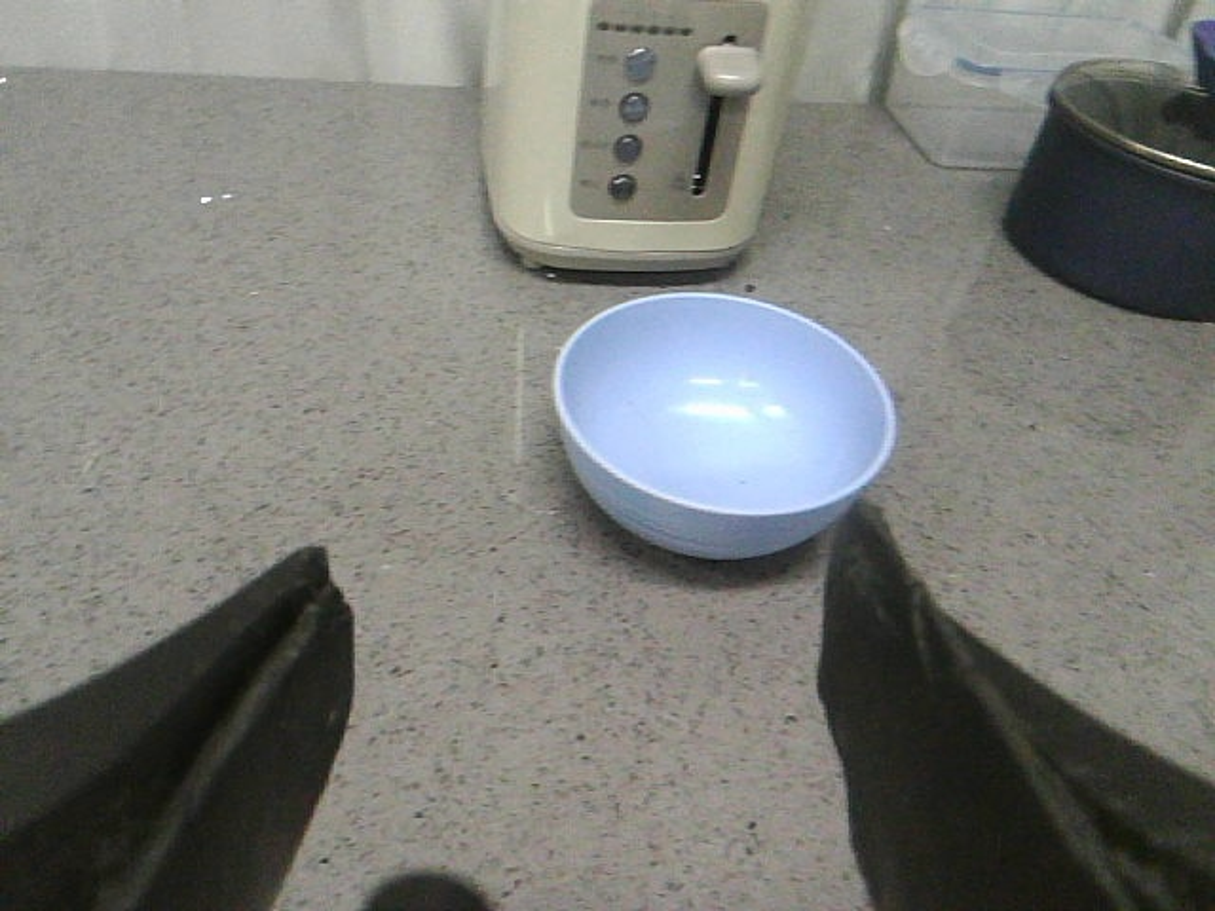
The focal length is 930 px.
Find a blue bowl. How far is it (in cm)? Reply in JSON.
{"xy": [728, 426], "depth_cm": 41.3}
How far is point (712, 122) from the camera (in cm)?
45.0
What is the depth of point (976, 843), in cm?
8.1
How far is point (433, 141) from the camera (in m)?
0.62
